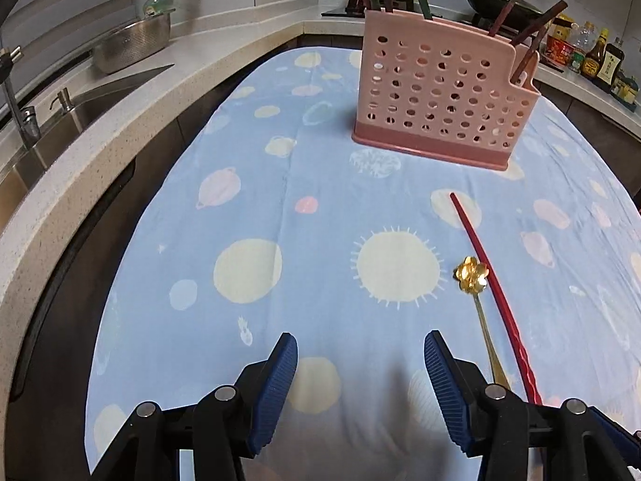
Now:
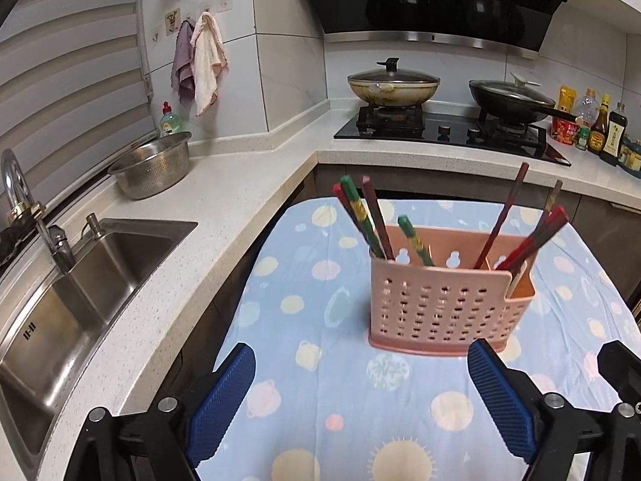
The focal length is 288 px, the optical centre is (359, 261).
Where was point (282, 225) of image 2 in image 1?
[261, 69]
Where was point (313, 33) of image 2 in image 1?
out of view
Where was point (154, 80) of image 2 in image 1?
out of view
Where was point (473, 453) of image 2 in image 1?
[490, 259]
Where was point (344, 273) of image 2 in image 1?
[326, 93]
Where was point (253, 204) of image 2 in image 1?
[234, 46]
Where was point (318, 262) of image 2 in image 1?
[299, 86]
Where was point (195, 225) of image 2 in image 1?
[171, 66]
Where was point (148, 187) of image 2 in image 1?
[124, 58]
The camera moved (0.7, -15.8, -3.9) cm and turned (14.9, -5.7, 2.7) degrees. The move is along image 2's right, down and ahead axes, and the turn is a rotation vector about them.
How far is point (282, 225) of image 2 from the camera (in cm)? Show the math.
In image 1: (261, 69)
Lens distortion: too large to triangulate
Depth ≈ 56.2 cm
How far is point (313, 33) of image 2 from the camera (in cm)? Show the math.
In image 1: out of view, so can't triangulate
Depth ≈ 87.9 cm
